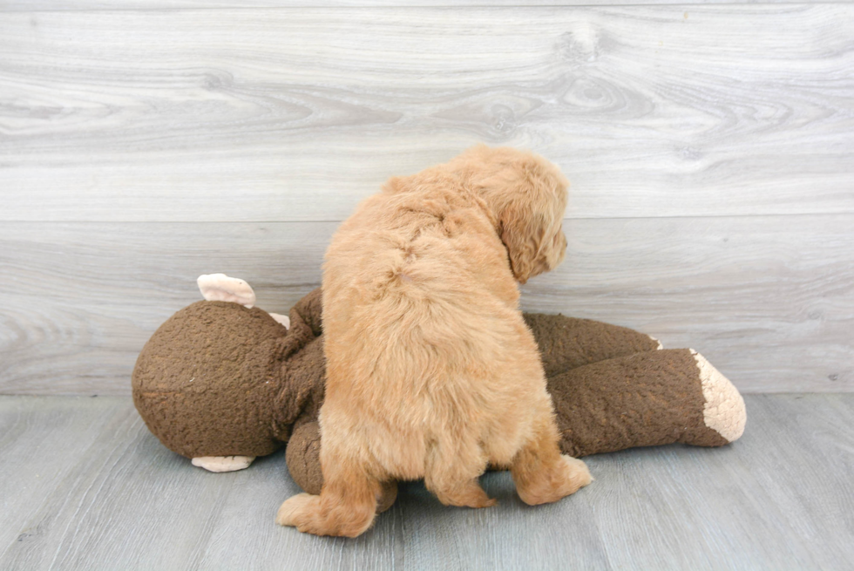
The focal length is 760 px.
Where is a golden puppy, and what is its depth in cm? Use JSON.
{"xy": [438, 342], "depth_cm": 55.8}
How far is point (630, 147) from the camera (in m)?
0.754
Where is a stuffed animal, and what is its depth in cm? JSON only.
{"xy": [281, 374], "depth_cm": 69.0}
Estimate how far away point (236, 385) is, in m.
0.679
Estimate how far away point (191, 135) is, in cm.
75.9
